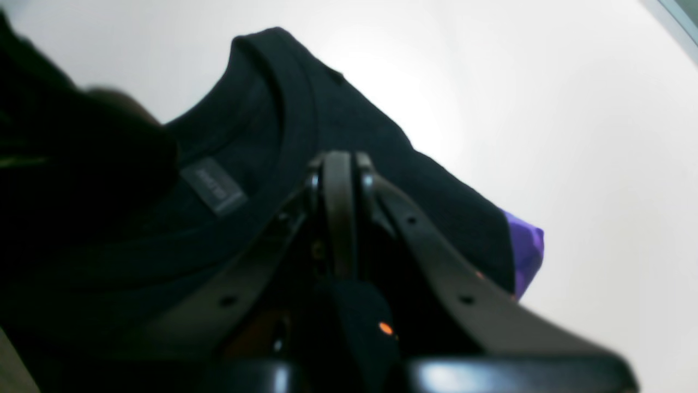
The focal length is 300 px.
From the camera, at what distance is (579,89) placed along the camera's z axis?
28.6 centimetres

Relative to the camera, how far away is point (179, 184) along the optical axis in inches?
6.83

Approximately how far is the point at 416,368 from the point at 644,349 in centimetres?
27.8

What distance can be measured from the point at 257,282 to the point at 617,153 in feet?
1.095

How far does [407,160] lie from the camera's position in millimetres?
165

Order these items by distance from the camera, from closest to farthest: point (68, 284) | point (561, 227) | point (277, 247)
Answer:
point (277, 247) < point (68, 284) < point (561, 227)

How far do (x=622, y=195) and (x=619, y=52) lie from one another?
173 millimetres

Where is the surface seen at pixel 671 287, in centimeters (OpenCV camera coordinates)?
(24.9, 7.0, 22.7)

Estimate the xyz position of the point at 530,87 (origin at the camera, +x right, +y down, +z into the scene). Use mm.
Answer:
(170, -103, 280)

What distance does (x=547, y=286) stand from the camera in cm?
21.5

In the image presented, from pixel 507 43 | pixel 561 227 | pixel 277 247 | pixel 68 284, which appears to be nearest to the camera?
pixel 277 247

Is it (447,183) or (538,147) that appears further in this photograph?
(538,147)

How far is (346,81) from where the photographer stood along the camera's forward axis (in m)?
0.199

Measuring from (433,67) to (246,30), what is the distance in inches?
6.70

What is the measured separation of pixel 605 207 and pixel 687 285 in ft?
0.274

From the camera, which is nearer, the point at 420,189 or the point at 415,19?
the point at 420,189

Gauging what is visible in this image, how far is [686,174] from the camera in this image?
0.267 metres

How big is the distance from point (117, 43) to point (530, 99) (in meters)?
0.359

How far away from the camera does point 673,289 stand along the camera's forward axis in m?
0.226

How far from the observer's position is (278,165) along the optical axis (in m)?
0.178

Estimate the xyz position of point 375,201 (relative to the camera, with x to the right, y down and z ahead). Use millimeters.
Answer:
(8, 1, 94)

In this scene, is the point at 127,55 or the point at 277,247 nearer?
the point at 277,247

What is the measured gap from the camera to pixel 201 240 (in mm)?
159
